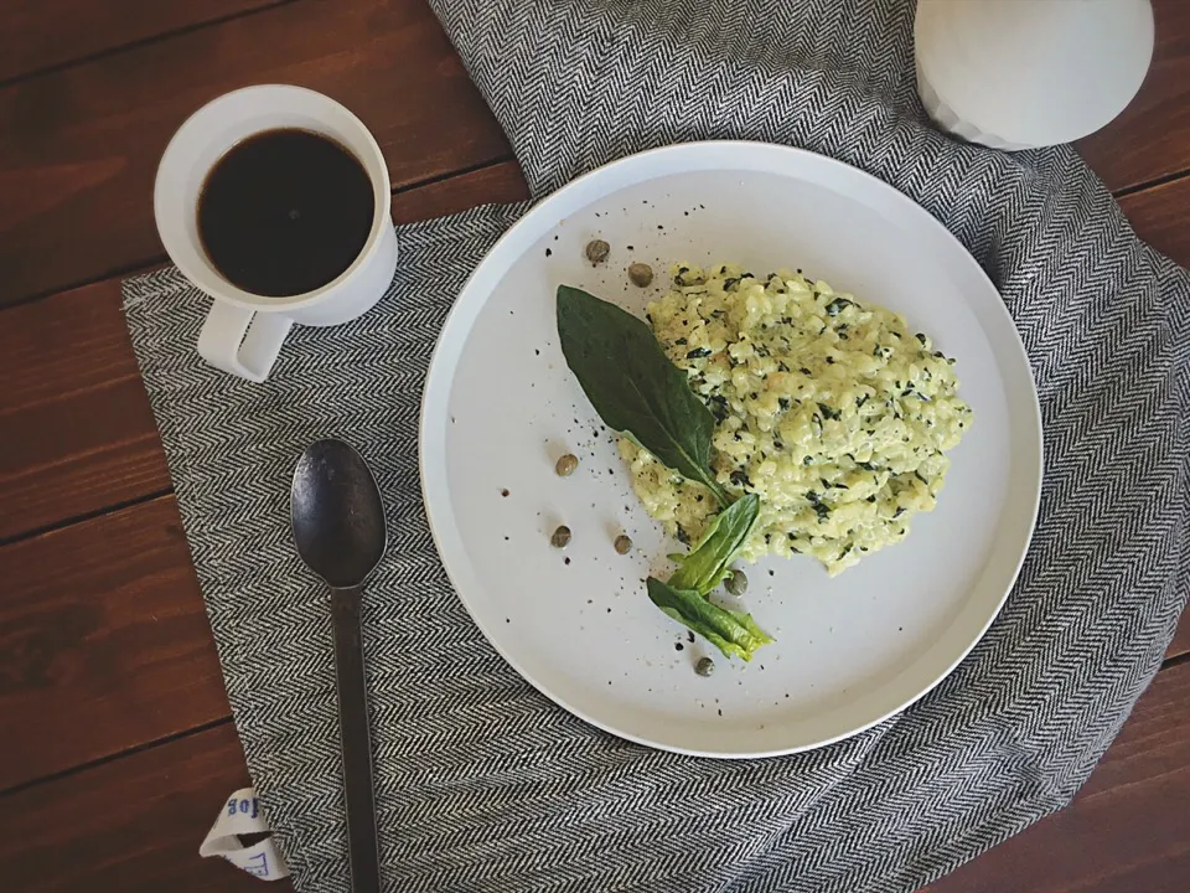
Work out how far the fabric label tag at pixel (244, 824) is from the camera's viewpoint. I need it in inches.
~21.1 inches
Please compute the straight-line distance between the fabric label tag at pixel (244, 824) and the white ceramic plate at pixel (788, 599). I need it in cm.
~22.6 centimetres
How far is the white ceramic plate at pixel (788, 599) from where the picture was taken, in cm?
~53.1 centimetres
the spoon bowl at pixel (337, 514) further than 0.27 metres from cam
yep
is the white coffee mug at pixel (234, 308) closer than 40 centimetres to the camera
nope
